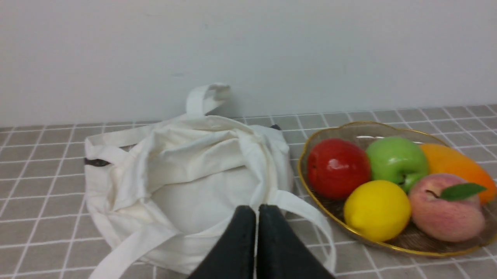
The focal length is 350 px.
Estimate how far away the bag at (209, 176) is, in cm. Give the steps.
Physical size ≈ 25.6 cm
Endpoints: (86, 202), (288, 160)
Apparent size = sqrt((288 - 86)^2 + (202 - 160)^2) = 206 px
Depth = focal length * physical size / apparent size = 350 * 25.6 / 206 = 43.5 cm
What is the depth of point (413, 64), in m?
0.620
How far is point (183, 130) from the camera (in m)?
0.465
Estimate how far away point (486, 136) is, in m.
0.627
